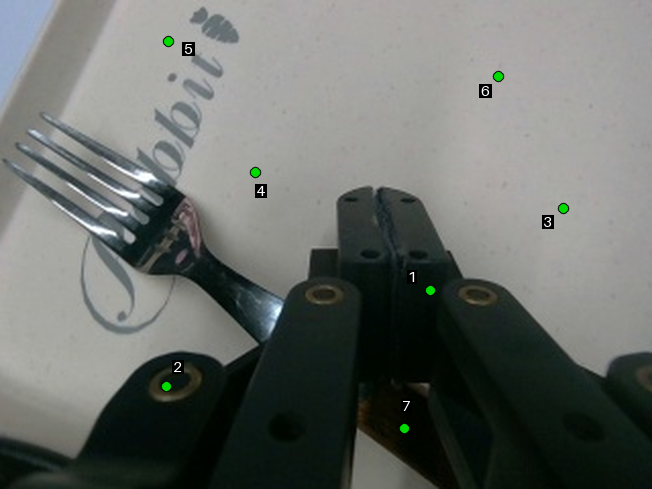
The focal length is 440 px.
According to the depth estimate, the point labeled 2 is 0.061m from the camera.
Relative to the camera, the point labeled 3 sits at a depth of 0.101m.
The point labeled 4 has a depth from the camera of 0.121m.
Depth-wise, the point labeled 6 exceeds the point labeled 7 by 0.029m.
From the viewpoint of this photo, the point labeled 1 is 0.081m away.
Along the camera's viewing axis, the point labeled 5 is 0.141m out.
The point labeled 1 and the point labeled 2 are 0.047m apart.
